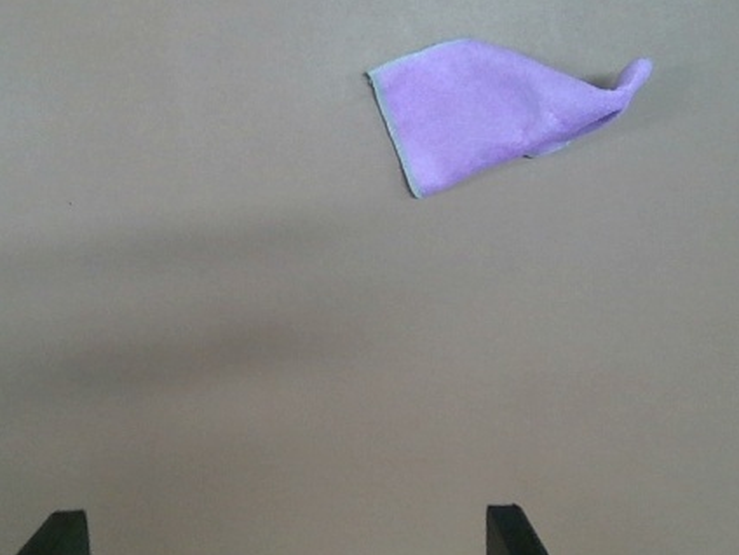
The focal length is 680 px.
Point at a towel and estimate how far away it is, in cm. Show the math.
Location: (488, 114)
Edge pixels: (501, 47), (539, 156)
Size in the image = √((539 − 501)² + (156 − 47)²) = 115 px
Physical size ≈ 9.9 cm
Distance = focal length × physical size / size in the image = 680 × 9.9 / 115 = 58.5 cm
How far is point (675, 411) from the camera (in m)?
0.65
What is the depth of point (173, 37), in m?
0.58
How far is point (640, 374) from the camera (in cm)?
64.1
